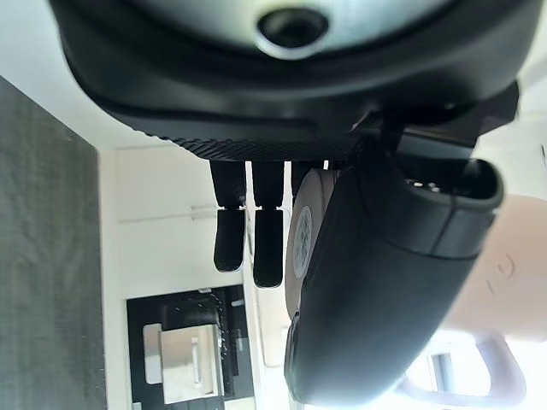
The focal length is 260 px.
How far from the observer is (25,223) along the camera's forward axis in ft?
2.989

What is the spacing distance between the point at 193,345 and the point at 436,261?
118.9 centimetres

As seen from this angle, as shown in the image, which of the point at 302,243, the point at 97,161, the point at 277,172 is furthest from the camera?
the point at 97,161

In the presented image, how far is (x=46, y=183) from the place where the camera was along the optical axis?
1.024 meters

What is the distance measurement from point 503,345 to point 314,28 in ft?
0.369

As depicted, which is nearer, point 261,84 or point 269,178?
point 261,84

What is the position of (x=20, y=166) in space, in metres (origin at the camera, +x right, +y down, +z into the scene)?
(-0.946, -0.173, 0.909)

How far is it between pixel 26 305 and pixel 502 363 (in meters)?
1.279

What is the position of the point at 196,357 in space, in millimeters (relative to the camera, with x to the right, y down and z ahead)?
(-364, 567, 1043)

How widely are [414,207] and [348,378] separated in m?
0.055

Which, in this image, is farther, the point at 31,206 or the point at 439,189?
the point at 31,206

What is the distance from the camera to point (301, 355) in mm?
80

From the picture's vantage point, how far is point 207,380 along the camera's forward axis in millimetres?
1042

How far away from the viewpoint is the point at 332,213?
6.4 cm

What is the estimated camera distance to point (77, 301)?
1.122 meters

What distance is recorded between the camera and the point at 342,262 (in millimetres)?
62

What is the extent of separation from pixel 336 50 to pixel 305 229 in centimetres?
7.1

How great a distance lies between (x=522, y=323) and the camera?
0.089 meters

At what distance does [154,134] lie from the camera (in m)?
0.063

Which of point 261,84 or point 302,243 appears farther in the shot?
point 302,243

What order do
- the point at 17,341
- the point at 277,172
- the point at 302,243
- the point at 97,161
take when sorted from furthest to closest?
the point at 97,161, the point at 17,341, the point at 277,172, the point at 302,243

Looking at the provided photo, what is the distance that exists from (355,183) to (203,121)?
1.41 inches

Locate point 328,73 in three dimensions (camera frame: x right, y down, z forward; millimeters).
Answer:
(7, -25, 47)
